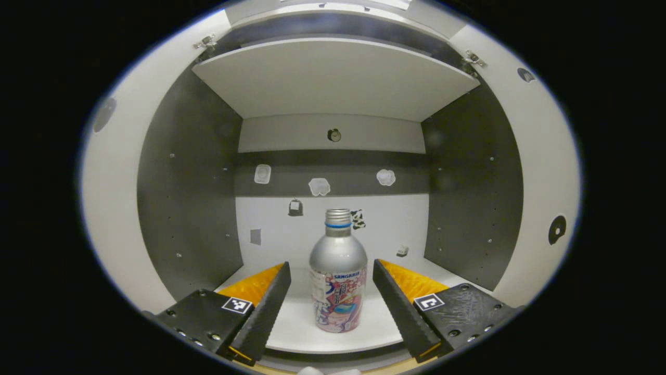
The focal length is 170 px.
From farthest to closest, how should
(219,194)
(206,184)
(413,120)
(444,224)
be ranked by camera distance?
(413,120) → (444,224) → (219,194) → (206,184)

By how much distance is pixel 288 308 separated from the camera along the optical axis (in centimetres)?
20.8

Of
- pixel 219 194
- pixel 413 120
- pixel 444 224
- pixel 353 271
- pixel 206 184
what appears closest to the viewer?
pixel 353 271

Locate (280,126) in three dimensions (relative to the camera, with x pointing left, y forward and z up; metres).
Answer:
(0.125, 0.359, 0.172)

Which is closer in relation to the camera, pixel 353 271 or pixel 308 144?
pixel 353 271

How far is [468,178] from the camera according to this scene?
243 millimetres

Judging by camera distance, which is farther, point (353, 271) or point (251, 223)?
point (251, 223)

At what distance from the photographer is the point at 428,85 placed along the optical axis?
0.700 feet

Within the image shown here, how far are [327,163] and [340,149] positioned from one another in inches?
1.90

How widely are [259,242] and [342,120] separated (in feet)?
1.274

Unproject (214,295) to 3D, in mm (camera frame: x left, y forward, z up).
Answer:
(77, 66, -78)

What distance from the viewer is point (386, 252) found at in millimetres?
375

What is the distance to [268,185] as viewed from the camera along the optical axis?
355 mm

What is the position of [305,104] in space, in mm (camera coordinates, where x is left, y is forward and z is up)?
(60, 321, 215)

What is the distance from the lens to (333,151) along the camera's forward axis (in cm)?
36.7

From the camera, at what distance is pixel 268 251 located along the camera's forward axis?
1.159 feet

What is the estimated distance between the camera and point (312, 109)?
13.53 inches

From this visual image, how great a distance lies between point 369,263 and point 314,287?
26.8 centimetres

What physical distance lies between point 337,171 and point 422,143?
252 mm

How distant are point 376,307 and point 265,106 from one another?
0.504 m

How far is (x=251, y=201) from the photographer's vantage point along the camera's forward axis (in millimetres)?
351

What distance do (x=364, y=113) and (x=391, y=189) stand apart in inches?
8.74

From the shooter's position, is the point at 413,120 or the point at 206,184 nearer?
the point at 206,184
